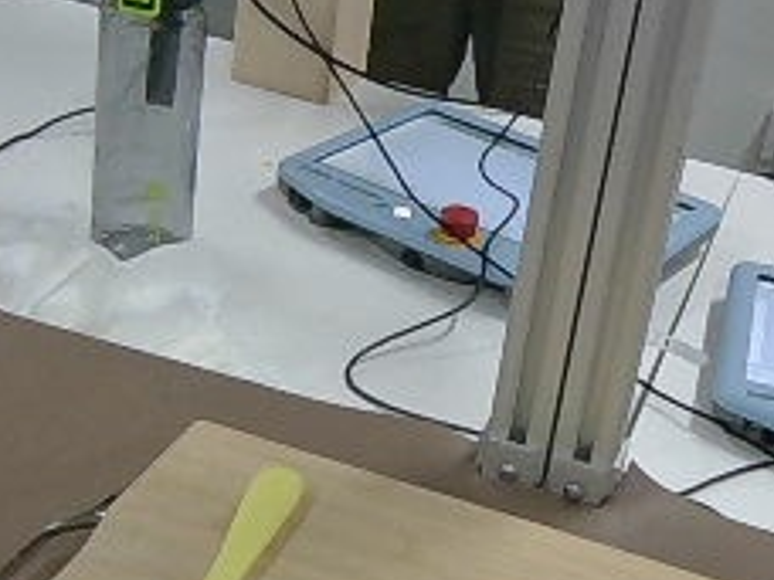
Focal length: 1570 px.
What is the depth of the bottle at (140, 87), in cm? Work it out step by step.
Actual size ~ 6.5 cm
Edges: (96, 86), (197, 90)
Size in the image = sqrt((197 - 96)**2 + (90 - 86)**2) = 101 px
Depth = focal length * actual size / size in the image = 1570 * 6.5 / 101 = 101.0 cm
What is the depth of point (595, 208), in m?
0.680
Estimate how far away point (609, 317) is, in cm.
69.9
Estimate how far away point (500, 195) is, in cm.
122.8
